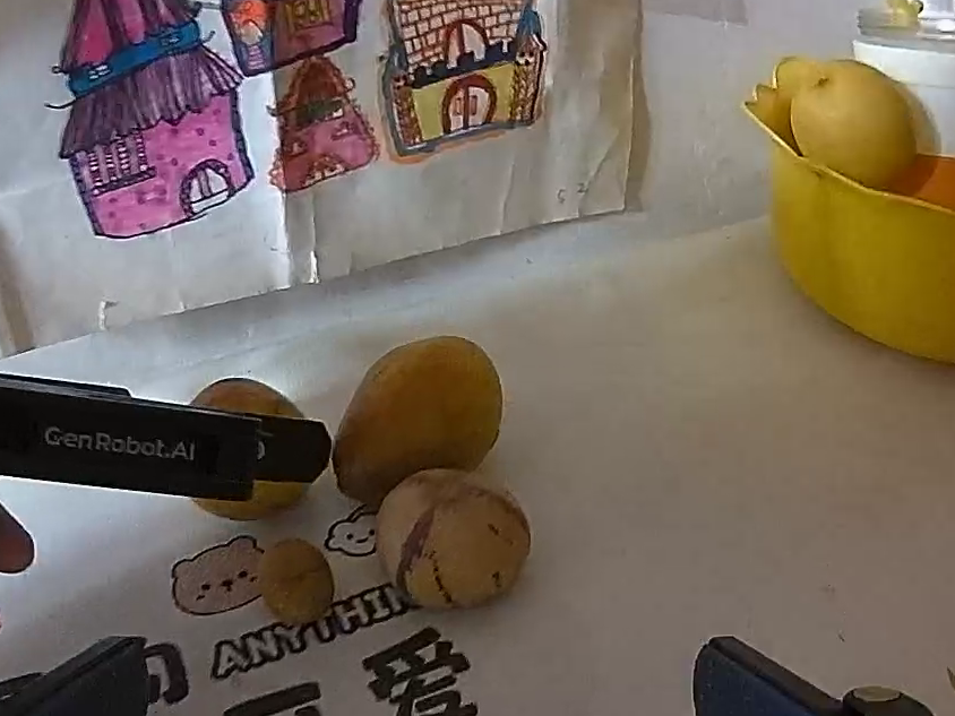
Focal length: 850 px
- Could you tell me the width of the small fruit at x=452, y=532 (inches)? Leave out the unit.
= 2
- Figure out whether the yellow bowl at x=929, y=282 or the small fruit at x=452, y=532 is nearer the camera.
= small fruit
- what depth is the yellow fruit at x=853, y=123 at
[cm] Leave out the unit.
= 29
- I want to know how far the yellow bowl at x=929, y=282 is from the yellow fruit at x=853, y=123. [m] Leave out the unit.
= 0.08
